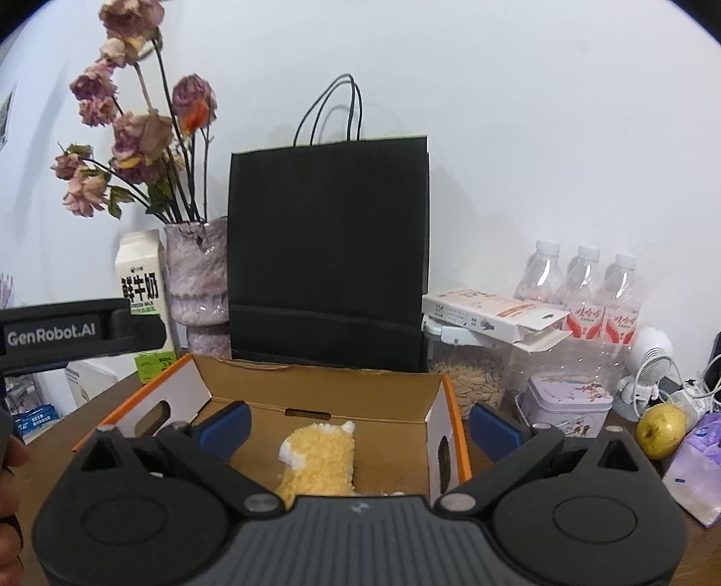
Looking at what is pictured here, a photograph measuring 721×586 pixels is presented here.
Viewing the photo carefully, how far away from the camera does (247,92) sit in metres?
0.424

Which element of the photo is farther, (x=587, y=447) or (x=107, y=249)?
(x=107, y=249)

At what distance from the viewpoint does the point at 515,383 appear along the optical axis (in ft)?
1.298

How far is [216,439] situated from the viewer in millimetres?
100

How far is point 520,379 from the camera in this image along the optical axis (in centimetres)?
39.1

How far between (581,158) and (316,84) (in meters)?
0.392

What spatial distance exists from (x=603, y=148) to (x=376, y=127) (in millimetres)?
325

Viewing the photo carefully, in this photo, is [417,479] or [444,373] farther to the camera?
[444,373]

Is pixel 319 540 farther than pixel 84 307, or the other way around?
pixel 84 307

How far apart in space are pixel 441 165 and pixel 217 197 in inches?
14.34

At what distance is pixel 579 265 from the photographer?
1.220ft

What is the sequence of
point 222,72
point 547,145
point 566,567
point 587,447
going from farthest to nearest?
point 222,72, point 547,145, point 587,447, point 566,567

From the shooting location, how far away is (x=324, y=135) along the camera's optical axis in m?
0.426

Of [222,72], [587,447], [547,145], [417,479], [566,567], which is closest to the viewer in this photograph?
[566,567]

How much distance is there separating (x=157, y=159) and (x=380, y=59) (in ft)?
1.085

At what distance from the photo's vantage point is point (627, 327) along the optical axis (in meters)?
0.344

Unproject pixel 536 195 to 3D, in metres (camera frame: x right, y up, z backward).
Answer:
(0.234, 0.172, -0.378)

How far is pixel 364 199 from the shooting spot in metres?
0.333

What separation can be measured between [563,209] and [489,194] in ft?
0.352

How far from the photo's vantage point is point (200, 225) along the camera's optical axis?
390mm

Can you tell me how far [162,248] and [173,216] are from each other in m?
0.053

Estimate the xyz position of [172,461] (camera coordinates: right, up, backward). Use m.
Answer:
(-0.048, -0.035, -0.071)

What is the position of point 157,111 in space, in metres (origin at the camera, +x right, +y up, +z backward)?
(-0.236, 0.248, -0.276)
